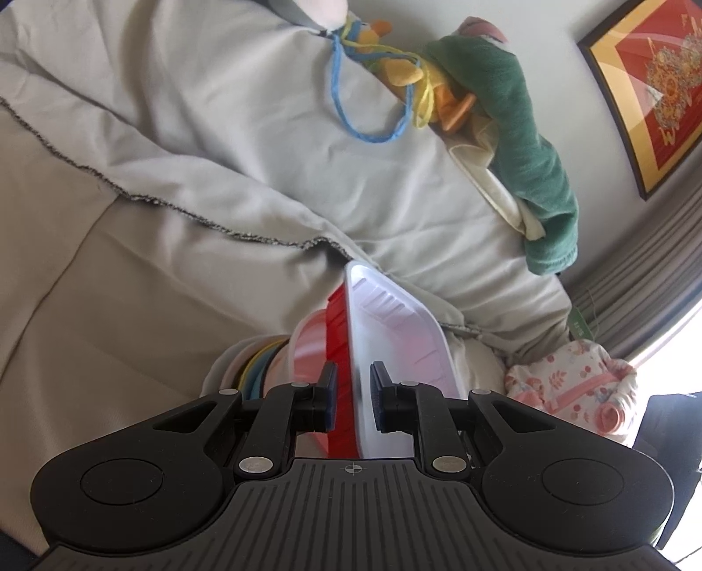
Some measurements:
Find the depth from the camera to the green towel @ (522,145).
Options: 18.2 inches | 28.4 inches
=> 18.2 inches
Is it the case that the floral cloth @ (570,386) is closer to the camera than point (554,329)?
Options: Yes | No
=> Yes
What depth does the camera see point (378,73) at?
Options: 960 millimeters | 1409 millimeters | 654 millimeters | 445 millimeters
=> 445 millimeters
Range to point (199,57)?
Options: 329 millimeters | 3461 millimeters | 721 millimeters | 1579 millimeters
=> 329 millimeters
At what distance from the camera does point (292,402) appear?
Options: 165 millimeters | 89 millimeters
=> 89 millimeters
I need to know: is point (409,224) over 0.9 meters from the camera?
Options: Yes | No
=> No
